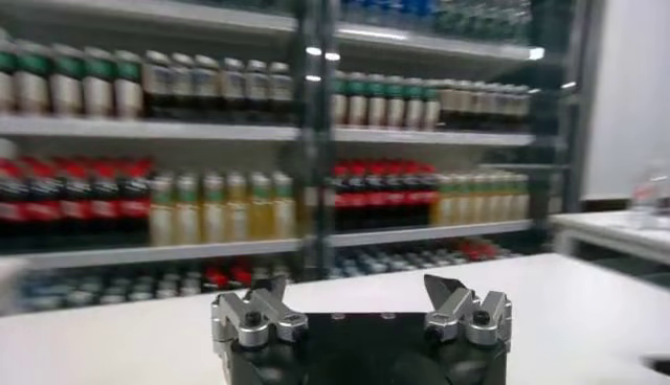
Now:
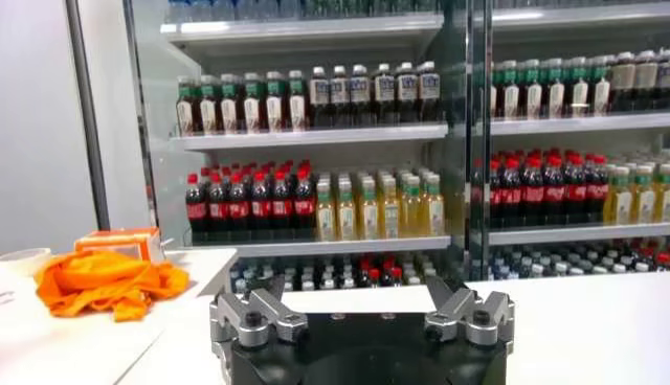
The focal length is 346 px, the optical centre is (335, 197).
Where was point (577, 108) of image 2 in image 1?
[413, 122]
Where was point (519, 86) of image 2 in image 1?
[364, 97]
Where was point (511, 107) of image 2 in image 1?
[357, 116]
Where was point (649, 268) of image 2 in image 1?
[466, 262]
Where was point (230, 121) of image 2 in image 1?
[40, 103]
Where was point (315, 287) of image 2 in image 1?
[151, 296]
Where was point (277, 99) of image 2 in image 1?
[106, 83]
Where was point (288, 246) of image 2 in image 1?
[115, 253]
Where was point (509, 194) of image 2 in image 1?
[353, 197]
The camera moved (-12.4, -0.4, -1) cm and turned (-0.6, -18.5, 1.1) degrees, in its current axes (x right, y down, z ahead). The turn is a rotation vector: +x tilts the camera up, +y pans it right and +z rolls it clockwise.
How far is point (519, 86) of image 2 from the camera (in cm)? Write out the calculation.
Match in image 1: (364, 97)
Lens distortion: small
With the camera's turn undone = (364, 97) rotated by (0.6, 18.5, -1.1) degrees = (482, 83)
Parallax in x = 482 - 519 = -37 px
Pixels from centre = 482 - 335 = 147 px
Depth = (focal length · move right - pixels from centre · move ahead) / parallax = (346 · (-12.4) - 147 · (-1)) / (-37) = (-4290.4 - (-147)) / (-37) = -4143.4 / (-37) = 112.0 cm
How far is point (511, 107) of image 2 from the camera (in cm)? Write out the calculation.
Match in image 1: (357, 116)
Lens distortion: small
With the camera's turn undone = (357, 116) rotated by (0.6, 18.5, -1.1) degrees = (474, 104)
Parallax in x = 474 - 511 = -37 px
Pixels from centre = 474 - 335 = 139 px
Depth = (focal length · move right - pixels from centre · move ahead) / parallax = (346 · (-12.4) - 139 · (-1)) / (-37) = (-4290.4 - (-139)) / (-37) = -4151.4 / (-37) = 112.2 cm
